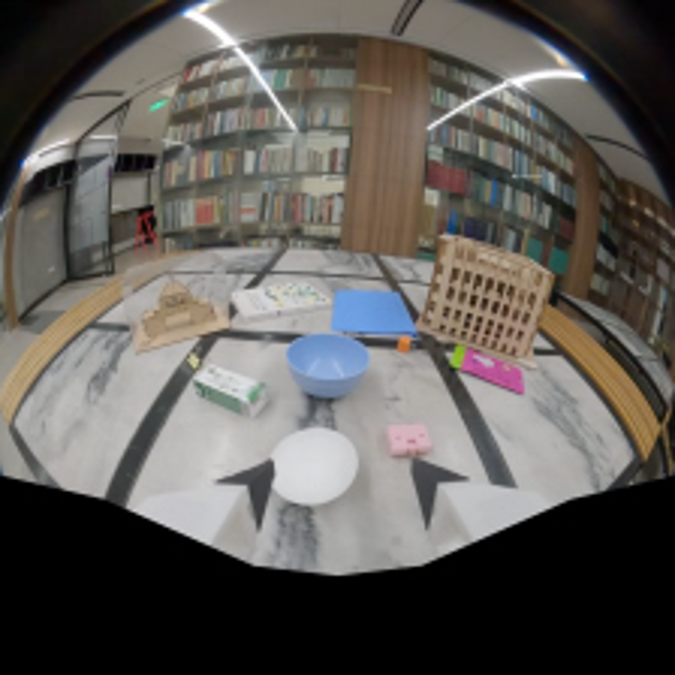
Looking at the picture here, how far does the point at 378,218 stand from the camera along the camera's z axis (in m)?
2.230

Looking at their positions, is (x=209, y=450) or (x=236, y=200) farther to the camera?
(x=236, y=200)

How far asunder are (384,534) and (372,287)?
0.919m

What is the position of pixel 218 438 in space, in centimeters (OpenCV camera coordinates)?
(-18.4, 15.3, 35.7)

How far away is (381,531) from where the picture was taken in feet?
0.822

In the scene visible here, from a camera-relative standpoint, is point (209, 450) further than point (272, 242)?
No

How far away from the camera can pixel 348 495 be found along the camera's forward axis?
0.298 metres

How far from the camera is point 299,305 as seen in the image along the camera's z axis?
0.782 meters

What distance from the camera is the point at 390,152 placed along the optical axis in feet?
6.157

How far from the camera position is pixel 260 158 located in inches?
73.67

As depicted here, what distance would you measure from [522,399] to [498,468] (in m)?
0.238

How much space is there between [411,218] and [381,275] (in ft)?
4.510

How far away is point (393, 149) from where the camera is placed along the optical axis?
1.857 meters

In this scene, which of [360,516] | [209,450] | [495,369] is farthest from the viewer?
[495,369]

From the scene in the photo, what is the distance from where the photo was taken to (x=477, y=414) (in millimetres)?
445

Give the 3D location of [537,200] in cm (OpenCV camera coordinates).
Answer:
(218.6, -152.1, 189.5)

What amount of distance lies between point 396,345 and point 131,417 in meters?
0.618

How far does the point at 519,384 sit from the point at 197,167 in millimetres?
2796

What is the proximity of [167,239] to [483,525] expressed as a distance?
10.237 feet

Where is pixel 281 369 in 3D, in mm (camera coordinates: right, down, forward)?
(-115, 61, 532)

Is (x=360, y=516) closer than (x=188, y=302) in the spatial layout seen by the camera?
Yes

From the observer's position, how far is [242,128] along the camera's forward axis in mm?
1702

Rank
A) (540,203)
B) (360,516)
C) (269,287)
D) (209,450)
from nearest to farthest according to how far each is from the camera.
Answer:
1. (360,516)
2. (209,450)
3. (269,287)
4. (540,203)
